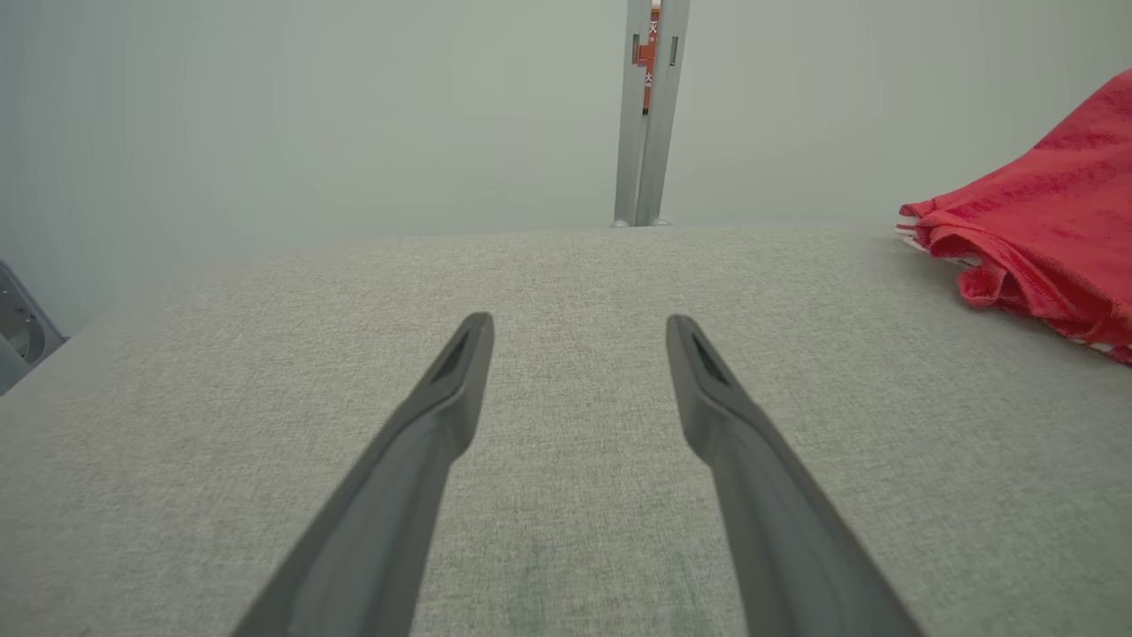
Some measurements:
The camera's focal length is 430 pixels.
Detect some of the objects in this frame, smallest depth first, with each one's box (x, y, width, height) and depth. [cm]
- metal post: [614, 0, 38, 226], 55.6 cm
- metal post: [635, 0, 55, 226], 57.4 cm

